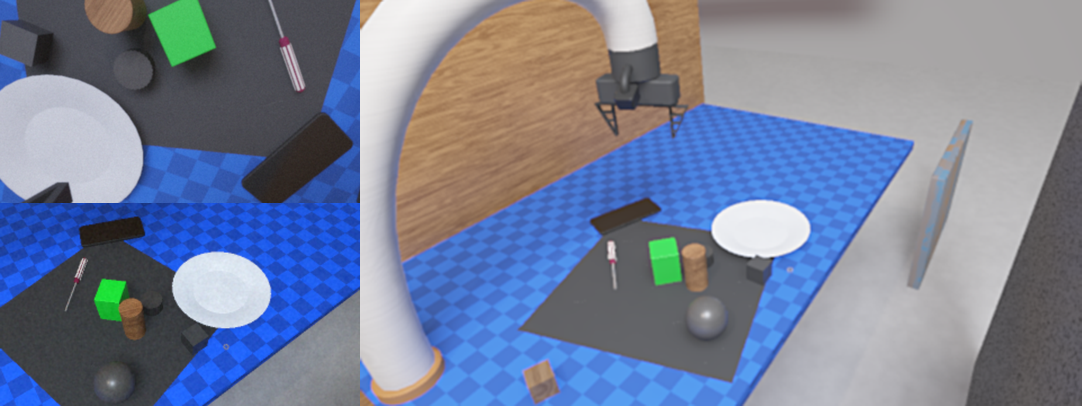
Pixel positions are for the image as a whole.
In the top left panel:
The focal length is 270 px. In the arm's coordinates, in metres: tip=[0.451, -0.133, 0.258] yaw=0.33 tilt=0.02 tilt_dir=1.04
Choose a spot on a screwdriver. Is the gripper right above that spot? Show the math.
Screwdriver: at (286, 48)
Going straight down, the gripper lands at: (201, 62)
Error right in the picture ≈ 0.098 m
Error up in the picture ≈ 0.017 m
Picture right, in the arm's axes = (cos(yaw), sin(yaw)) = (cos(0.33), sin(0.33)) = (0.946, 0.324)
Picture up, in the arm's axes = (-sin(yaw), cos(yaw)) = (-0.324, 0.946)
Move = error right × picture right + error up × picture up = 0.098 × (0.946, 0.324) + 0.017 × (-0.324, 0.946) = (0.087, 0.048) m
Target = tip + move = (0.451, -0.133) + (0.087, 0.048) = (0.538, -0.085) m
Distance to move = √(0.087² + 0.048²) = 0.099 m
Lined up (within 0.02 m)? 0.099 ≥ 0.02, so no
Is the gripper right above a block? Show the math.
Block: at (182, 30)
Going straight down, the gripper lands at: (201, 62)
Error right in the picture ≈ -0.018 m
Error up in the picture ≈ 0.039 m
Picture right, in the arm's axes = (cos(yaw), sin(yaw)) = (cos(0.33), sin(0.33)) = (0.946, 0.324)
Picture up, in the arm's axes = (-sin(yaw), cos(yaw)) = (-0.324, 0.946)
Move = error right × picture right + error up × picture up = -0.018 × (0.946, 0.324) + 0.039 × (-0.324, 0.946) = (-0.030, 0.031) m
Target = tip + move = (0.451, -0.133) + (-0.030, 0.031) = (0.421, -0.102) m
Distance to move = √((-0.030)² + 0.031²) = 0.043 m
Lined up (within 0.02 m)? 0.043 ≥ 0.02, so no
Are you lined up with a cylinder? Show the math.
Cylinder: at (114, 8)
Going straight down, the gripper lands at: (201, 62)
Error right in the picture ≈ -0.076 m
Error up in the picture ≈ 0.057 m
Picture right, in the arm's axes = (cos(yaw), sin(yaw)) = (cos(0.33), sin(0.33)) = (0.946, 0.324)
Picture up, in the arm's axes = (-sin(yaw), cos(yaw)) = (-0.324, 0.946)
Move = error right × picture right + error up × picture up = -0.076 × (0.946, 0.324) + 0.057 × (-0.324, 0.946) = (-0.090, 0.029) m
Target = tip + move = (0.451, -0.133) + (-0.090, 0.029) = (0.361, -0.104) m
Distance to move = √((-0.090)² + 0.029²) = 0.095 m
Lined up (within 0.02 m)? 0.095 ≥ 0.02, so no
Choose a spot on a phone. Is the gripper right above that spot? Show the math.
Phone: at (298, 161)
Going straight down, the gripper lands at: (201, 62)
Error right in the picture ≈ 0.136 m
Error up in the picture ≈ -0.132 m
Picture right, in the arm's axes = (cos(yaw), sin(yaw)) = (cos(0.33), sin(0.33)) = (0.946, 0.324)
Picture up, in the arm's axes = (-sin(yaw), cos(yaw)) = (-0.324, 0.946)
Move = error right × picture right + error up × picture up = 0.136 × (0.946, 0.324) + (-0.132) × (-0.324, 0.946) = (0.171, -0.081) m
Target = tip + move = (0.451, -0.133) + (0.171, -0.081) = (0.622, -0.214) m
Distance to move = √(0.171² + (-0.081)²) = 0.189 m
Lined up (within 0.02 m)? 0.189 ≥ 0.02, so no
